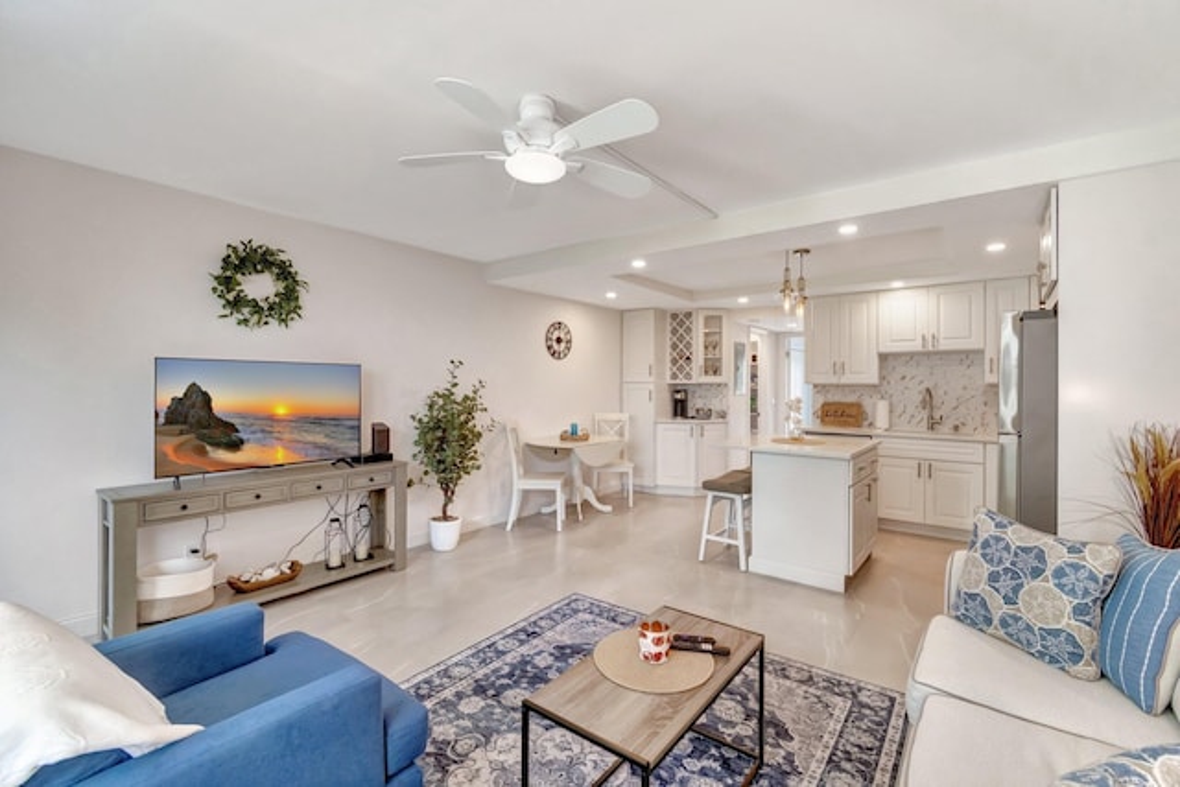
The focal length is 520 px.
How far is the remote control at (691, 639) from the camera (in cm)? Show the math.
Opposite edges: (671, 637), (717, 641)
Actual span across the view: about 15.6 cm
Span in the image = sqrt((717 - 671)^2 + (641 - 637)^2) = 46 px
Distance = focal length * actual span / span in the image = 520 * 15.6 / 46 = 176.3 cm
